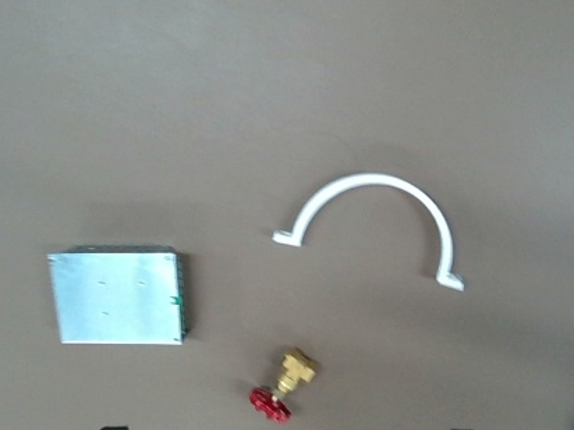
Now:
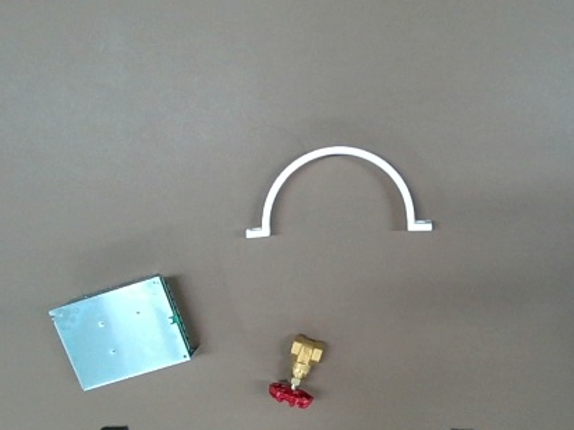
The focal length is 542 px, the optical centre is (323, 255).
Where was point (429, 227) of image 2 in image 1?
[459, 284]
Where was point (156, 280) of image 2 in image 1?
[170, 256]
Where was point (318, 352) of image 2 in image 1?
[309, 372]
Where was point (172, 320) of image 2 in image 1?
[174, 300]
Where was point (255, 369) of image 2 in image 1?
[241, 369]
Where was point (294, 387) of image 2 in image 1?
[276, 399]
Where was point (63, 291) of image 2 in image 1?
[68, 235]
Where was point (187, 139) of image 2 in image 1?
[243, 122]
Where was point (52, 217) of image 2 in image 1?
[78, 158]
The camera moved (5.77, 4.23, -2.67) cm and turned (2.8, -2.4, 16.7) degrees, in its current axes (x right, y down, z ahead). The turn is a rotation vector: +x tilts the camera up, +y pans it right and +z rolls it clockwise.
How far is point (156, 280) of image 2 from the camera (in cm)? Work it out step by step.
In image 1: (170, 256)
Lens distortion: small
With the camera's turn undone = (170, 256) rotated by (-2.8, 2.4, -16.7) degrees = (204, 322)
Shift in x = 204 - 156 = 48 px
Pixels from centre = 204 - 323 = -119 px
Depth = (focal length * move right - pixels from centre * move ahead) / shift = (542 * 5.77 - (-119) * (-2.67)) / 48 = (3127.34 - 317.73) / 48 = 2809.61 / 48 = 58.5 cm
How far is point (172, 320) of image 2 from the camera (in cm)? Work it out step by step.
In image 1: (174, 300)
Lens distortion: small
With the camera's turn undone = (174, 300) rotated by (-2.8, 2.4, -16.7) degrees = (220, 363)
Shift in x = 220 - 172 = 48 px
Pixels from centre = 220 - 323 = -103 px
Depth = (focal length * move right - pixels from centre * move ahead) / shift = (542 * 5.77 - (-103) * (-2.67)) / 48 = (3127.34 - 275.01) / 48 = 2852.33 / 48 = 59.4 cm
